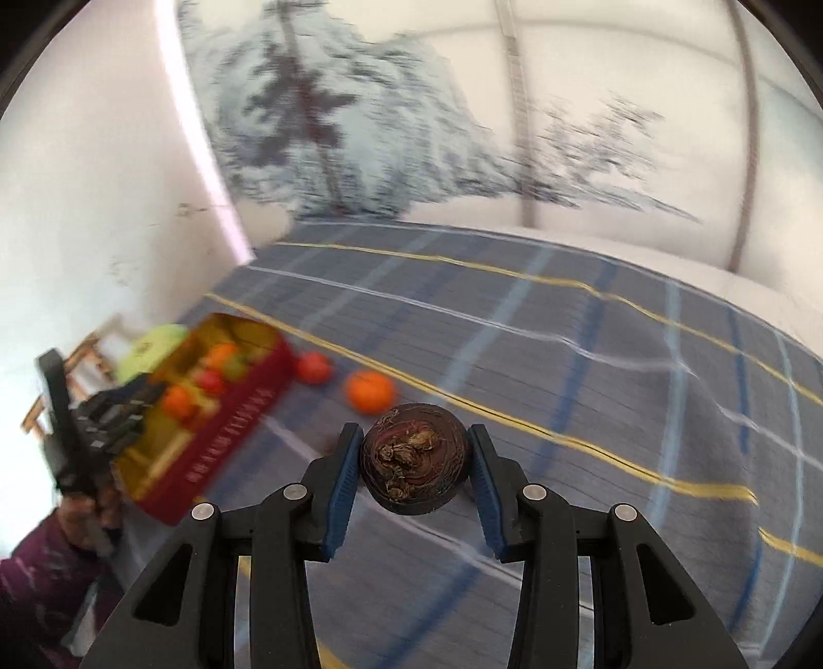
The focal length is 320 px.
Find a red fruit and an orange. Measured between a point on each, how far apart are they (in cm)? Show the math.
Red fruit: at (315, 370), depth ≈ 31.2 cm
Orange: at (370, 391), depth ≈ 27.4 cm
Gap across the image ≈ 6.3 cm
Depth gap = 31.2 − 27.4 = 3.8 cm
Total distance = √(gap across the image² + depth gap²) = √(6.3² + 3.8²) = 7.4 cm
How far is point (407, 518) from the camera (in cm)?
20.4
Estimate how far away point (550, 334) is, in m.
0.312
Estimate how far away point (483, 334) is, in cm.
33.2
